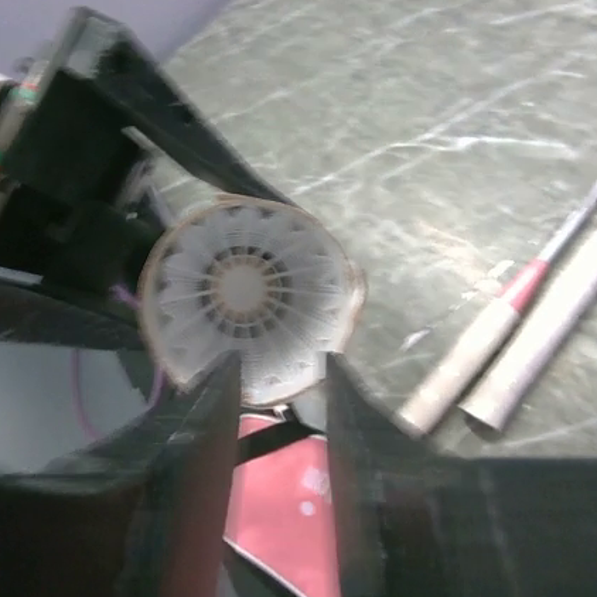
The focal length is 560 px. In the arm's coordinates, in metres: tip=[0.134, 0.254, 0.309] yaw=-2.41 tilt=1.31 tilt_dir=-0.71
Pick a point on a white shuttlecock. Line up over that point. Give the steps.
White shuttlecock: at (248, 287)
Going straight down, the gripper lands at: (475, 469)
Offset right in the image ≈ -0.021 m
Offset up in the image ≈ 0.032 m
Image right, in the arm's axes = (cos(yaw), sin(yaw)) = (cos(-2.41), sin(-2.41)) = (-0.744, -0.668)
Image up, in the arm's axes = (-sin(yaw), cos(yaw)) = (0.668, -0.744)
Move = offset right × image right + offset up × image up = -0.021 × (-0.744, -0.668) + 0.032 × (0.668, -0.744) = (0.037, -0.010) m
Goal = tip + move = (0.134, 0.254) + (0.037, -0.010) = (0.171, 0.244) m
Length of the move = √(0.037² + (-0.010)²) = 0.038 m
Already lined up (within 0.02 m)? 0.038 ≥ 0.02, so no
